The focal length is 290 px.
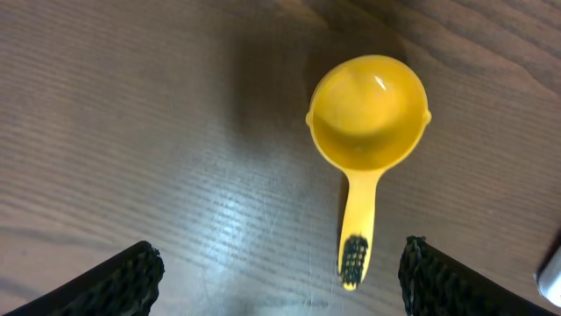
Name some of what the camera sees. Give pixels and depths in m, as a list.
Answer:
- scoop (368, 114): 0.184 m

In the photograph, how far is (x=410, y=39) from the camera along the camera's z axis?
7.09 inches

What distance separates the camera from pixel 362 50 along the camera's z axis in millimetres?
181

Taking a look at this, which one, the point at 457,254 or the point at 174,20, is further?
the point at 457,254

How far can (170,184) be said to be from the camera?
7.61 inches

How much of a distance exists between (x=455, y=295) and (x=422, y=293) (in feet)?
0.053

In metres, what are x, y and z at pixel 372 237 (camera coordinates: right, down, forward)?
(0.064, 0.055, 0.201)

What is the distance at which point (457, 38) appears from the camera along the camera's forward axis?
18.0 cm

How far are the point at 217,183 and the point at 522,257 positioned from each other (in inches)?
8.84

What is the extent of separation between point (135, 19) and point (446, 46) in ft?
0.649

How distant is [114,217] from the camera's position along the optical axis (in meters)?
0.196

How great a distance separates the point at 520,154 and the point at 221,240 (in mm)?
214

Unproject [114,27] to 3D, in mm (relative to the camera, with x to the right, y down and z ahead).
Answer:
(-106, -82, 177)

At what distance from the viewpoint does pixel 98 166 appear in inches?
7.51

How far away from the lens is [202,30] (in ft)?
0.584

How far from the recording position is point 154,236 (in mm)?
199

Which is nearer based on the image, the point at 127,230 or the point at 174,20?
the point at 174,20
